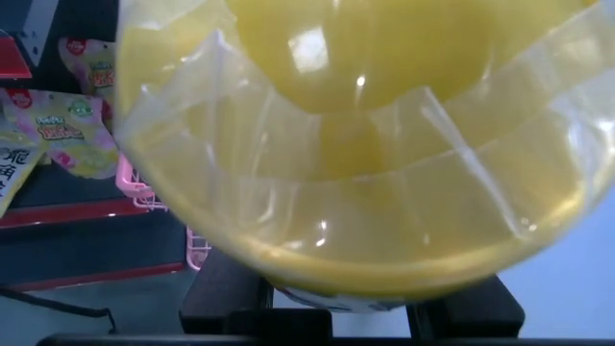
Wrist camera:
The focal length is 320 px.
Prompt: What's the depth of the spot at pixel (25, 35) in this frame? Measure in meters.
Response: 0.327

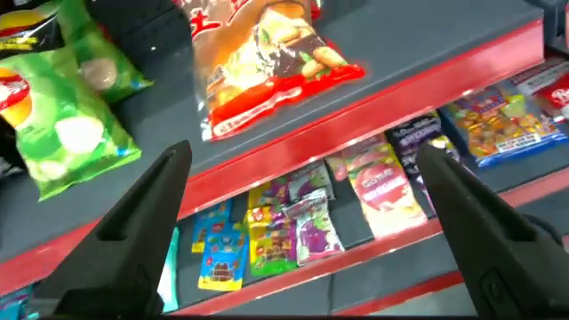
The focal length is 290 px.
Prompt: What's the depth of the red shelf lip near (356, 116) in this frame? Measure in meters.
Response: 0.286

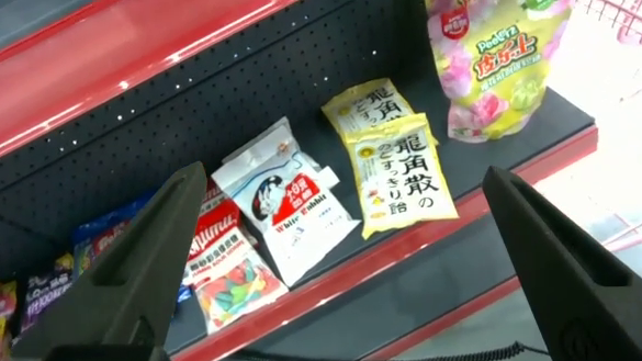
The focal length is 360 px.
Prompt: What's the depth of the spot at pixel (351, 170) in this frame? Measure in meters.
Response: 0.585

